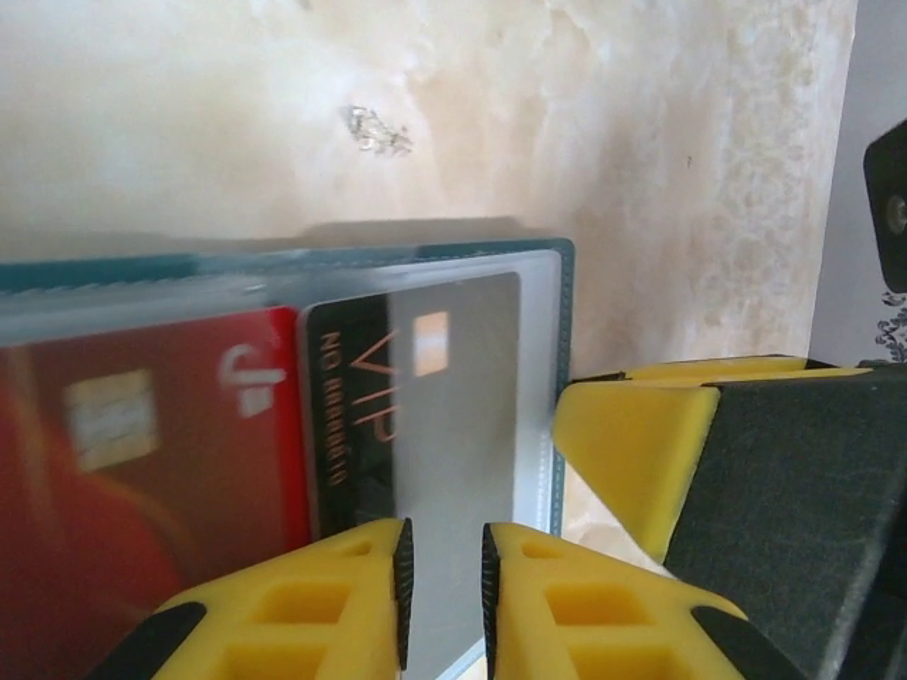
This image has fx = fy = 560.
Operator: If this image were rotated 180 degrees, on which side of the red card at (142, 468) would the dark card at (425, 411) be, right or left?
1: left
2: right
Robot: 1
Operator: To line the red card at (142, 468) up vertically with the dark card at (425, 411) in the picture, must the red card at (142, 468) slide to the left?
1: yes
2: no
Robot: 2
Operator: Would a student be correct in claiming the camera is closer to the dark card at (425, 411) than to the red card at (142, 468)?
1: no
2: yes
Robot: 1
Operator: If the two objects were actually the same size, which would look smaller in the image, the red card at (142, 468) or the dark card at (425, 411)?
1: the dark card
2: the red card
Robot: 1
